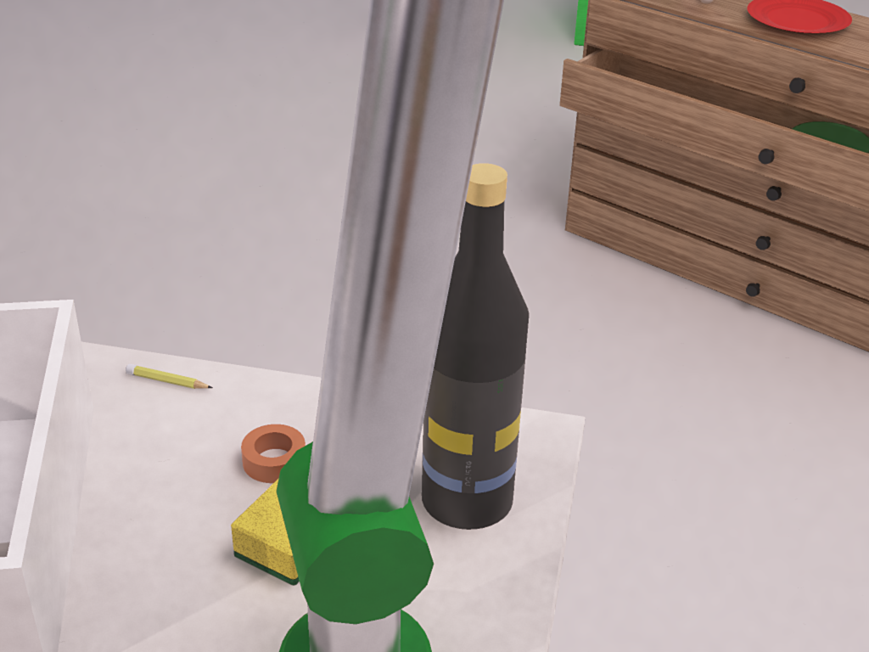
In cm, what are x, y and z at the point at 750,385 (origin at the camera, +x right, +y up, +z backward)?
(57.8, -10.9, -217.6)

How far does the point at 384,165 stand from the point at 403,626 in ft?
1.260

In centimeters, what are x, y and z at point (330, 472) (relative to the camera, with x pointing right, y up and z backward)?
(-6.0, -8.4, -68.3)

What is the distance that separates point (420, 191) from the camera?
0.576 meters

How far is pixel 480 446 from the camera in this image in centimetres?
90.3

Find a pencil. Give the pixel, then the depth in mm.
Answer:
[165,377], 1091 mm

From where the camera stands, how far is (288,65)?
3285mm

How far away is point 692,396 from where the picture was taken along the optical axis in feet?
7.047

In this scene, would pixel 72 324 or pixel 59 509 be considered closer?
pixel 59 509

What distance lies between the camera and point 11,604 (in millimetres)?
769

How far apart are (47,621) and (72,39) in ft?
9.442

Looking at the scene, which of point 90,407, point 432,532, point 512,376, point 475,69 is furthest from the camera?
point 90,407

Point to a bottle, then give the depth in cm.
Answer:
(477, 372), 86.1 cm

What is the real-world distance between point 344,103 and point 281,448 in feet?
7.178

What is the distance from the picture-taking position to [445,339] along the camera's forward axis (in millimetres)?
854

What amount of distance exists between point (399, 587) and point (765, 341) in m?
1.708

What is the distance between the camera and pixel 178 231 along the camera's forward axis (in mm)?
2565

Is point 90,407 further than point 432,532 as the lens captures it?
Yes

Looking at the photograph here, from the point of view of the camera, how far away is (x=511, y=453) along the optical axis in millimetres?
928
